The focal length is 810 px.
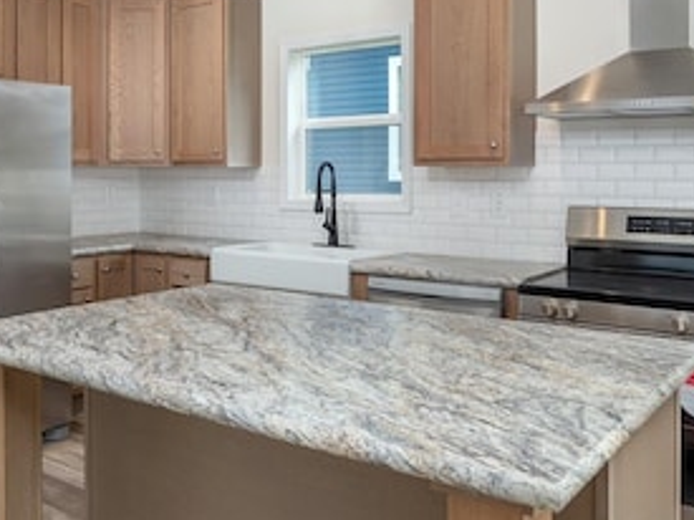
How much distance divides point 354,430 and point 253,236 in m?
3.57

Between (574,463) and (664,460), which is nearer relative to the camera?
(574,463)

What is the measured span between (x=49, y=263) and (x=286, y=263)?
113cm

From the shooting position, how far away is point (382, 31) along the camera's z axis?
420 centimetres

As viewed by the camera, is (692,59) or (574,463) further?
(692,59)

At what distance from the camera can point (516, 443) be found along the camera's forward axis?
124cm

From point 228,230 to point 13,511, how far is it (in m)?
2.95

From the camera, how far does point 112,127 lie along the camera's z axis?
4.68 metres

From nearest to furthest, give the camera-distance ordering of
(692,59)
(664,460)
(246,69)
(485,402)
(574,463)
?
(574,463), (485,402), (664,460), (692,59), (246,69)

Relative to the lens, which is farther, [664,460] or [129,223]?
[129,223]

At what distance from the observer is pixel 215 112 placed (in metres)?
4.44

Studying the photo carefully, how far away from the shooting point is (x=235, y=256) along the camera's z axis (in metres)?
4.05

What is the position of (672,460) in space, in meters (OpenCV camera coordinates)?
(0.71, 0.44, 1.96)

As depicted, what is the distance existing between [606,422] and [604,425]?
1 cm

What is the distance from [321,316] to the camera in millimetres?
2158

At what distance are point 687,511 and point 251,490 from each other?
5.44 feet

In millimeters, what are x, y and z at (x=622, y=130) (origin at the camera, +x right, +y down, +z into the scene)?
(1143, -563, 3565)

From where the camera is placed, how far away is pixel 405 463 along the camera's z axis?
1.19m

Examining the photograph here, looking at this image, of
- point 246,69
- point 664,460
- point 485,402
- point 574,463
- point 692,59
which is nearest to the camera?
point 574,463

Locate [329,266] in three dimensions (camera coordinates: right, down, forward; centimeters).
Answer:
(-9, 2, 367)

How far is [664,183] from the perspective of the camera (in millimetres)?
3493

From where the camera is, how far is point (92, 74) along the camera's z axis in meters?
4.56

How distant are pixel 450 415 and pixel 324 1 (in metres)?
3.47
